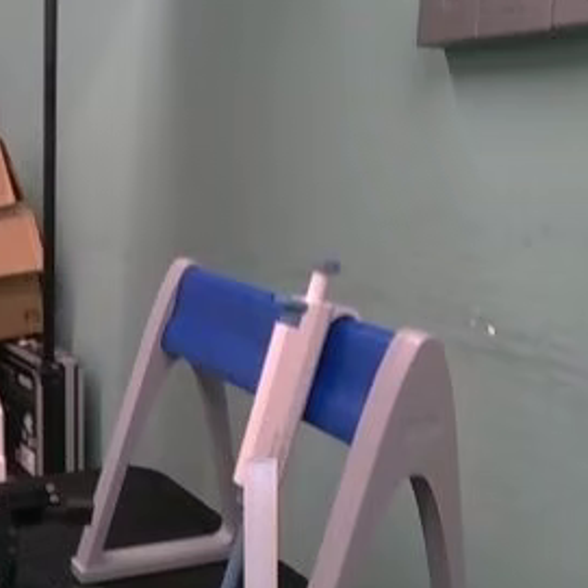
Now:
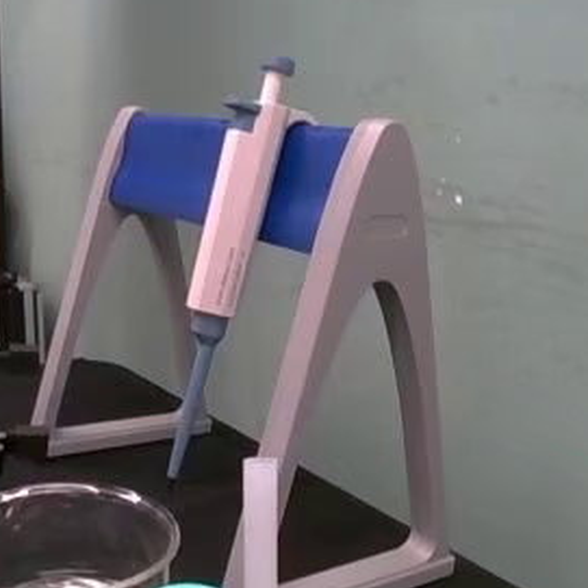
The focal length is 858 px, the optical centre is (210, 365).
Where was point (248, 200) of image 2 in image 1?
[294, 389]
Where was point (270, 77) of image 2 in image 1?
[316, 275]
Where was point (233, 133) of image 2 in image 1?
[281, 327]
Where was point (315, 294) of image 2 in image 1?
[354, 488]
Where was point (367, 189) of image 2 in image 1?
[404, 398]
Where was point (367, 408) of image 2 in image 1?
[398, 519]
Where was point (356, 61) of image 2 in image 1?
[396, 190]
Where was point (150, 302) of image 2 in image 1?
[189, 389]
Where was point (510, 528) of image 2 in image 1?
out of view
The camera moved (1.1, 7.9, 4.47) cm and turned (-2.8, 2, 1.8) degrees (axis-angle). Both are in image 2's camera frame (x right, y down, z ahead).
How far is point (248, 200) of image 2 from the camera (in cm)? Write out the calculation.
In image 1: (294, 389)
Lens distortion: small
With the camera's turn undone = (294, 389) rotated by (2.8, -2, -1.8) degrees = (264, 345)
Shift in y = 345 − 200 = 145 px
Pixels from centre = 345 − 365 = -20 px
Depth = (focal length × move down − pixels from centre × move ahead) / shift = (858 × 7.9 − (-20) × 4.47) / 145 = (6778.2 − (-89.4)) / 145 = 6867.6 / 145 = 47.4 cm
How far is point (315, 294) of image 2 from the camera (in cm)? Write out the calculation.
In image 1: (354, 488)
Lens distortion: small
With the camera's turn undone = (354, 488) rotated by (2.8, -2, -1.8) degrees = (326, 441)
Shift in y = 441 − 294 = 147 px
Pixels from centre = 441 − 365 = 76 px
Depth = (focal length × move down − pixels from centre × move ahead) / shift = (858 × 7.9 − 76 × 4.47) / 147 = (6778.2 − 339.72) / 147 = 6438.48 / 147 = 43.8 cm
